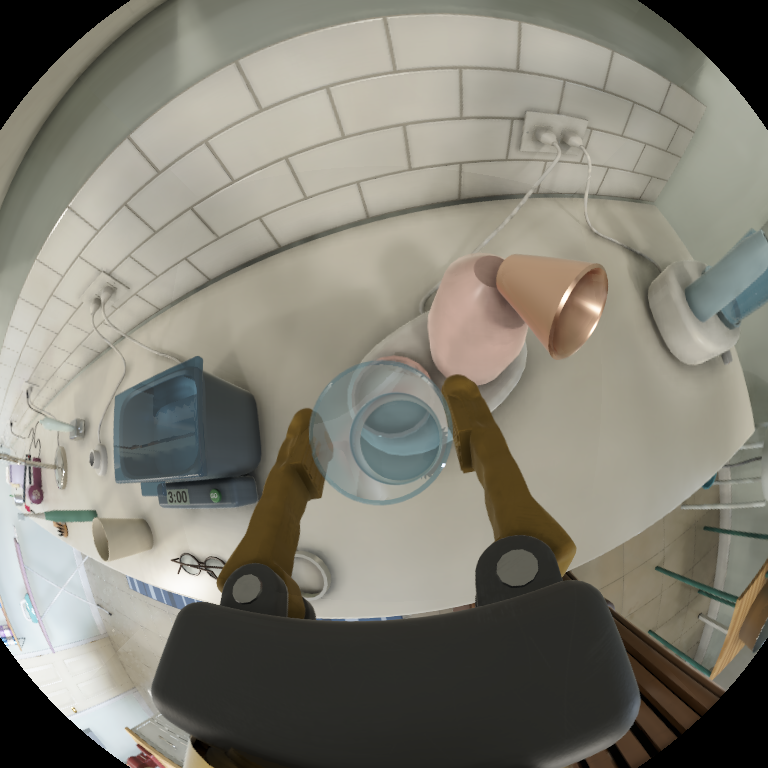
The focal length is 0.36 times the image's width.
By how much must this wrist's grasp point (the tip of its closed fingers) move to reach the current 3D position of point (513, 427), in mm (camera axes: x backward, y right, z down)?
(-140, 139, 29)

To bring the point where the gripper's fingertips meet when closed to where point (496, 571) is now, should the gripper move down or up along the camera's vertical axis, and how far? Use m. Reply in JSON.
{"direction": "down", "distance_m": 0.021}

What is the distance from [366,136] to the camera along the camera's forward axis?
0.792ft

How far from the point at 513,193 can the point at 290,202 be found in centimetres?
35.5

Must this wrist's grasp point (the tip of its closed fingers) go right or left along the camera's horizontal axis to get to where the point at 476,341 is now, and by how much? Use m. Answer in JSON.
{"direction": "right", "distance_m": 0.057}

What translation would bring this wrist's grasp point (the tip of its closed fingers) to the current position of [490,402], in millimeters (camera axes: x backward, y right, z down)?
(-104, 96, -1)

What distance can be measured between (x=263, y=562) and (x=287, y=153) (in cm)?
38.5

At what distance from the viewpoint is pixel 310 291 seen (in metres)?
0.361

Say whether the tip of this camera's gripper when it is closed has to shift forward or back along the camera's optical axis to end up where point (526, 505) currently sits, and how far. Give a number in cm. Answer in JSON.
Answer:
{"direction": "back", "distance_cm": 7.5}

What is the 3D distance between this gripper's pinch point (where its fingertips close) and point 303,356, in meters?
0.231

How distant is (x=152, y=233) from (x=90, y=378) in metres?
0.530

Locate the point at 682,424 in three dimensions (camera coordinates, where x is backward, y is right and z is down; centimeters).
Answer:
(-22.4, 42.2, 5.7)

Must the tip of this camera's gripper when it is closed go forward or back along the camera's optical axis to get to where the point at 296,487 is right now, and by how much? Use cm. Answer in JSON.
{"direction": "back", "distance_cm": 3.6}

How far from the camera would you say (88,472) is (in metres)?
0.376

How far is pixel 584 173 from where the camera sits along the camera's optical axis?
290 mm

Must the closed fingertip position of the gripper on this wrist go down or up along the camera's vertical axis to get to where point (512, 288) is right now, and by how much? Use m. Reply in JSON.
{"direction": "up", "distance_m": 0.061}

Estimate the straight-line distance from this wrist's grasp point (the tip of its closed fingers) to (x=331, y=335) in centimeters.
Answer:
22.6

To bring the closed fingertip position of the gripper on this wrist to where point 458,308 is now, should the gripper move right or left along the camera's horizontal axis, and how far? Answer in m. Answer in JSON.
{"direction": "right", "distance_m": 0.043}

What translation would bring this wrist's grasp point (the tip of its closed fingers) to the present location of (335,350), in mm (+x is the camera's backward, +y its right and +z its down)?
(-196, -59, -58)

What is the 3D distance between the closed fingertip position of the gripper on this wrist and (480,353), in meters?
0.083
